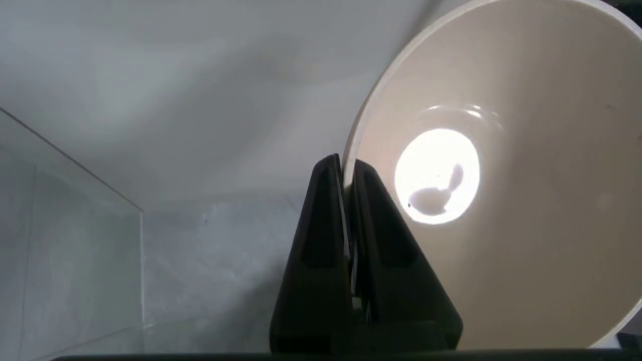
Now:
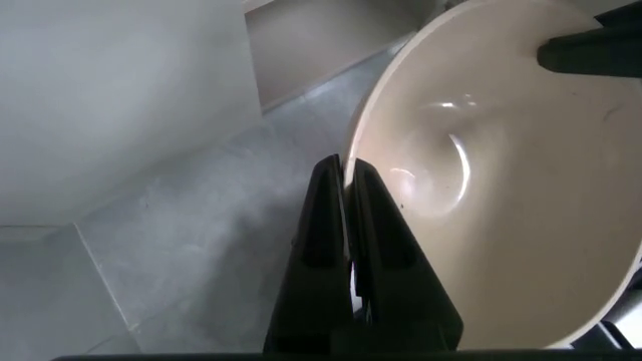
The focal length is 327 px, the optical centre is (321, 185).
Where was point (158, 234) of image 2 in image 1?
[205, 250]
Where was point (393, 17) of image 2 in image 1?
hidden
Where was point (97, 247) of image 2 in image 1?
[151, 241]
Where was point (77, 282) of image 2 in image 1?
[130, 266]
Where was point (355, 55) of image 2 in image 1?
hidden
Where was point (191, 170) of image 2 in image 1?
[254, 206]
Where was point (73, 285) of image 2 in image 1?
[128, 267]
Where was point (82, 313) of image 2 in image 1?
[126, 295]
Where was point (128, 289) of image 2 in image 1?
[159, 289]
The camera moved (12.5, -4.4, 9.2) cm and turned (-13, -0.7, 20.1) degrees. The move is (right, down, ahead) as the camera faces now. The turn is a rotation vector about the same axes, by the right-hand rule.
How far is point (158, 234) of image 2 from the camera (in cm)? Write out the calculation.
Match in image 1: (205, 250)
Lens distortion: small
Corrected for the turn = (205, 250) rotated by (13, 0.7, -20.1) degrees = (229, 210)
Parallax in x = 229 - 158 = 71 px
Pixels from centre = 229 - 321 = -92 px
Depth = (focal length * move right - pixels from centre * move ahead) / parallax = (327 * 12.5 - (-92) * 9.2) / 71 = (4087.5 - (-846.4)) / 71 = 4933.9 / 71 = 69.5 cm
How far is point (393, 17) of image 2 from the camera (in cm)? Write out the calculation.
Match in image 1: hidden, so can't triangulate
Estimated depth ≈ 71.5 cm
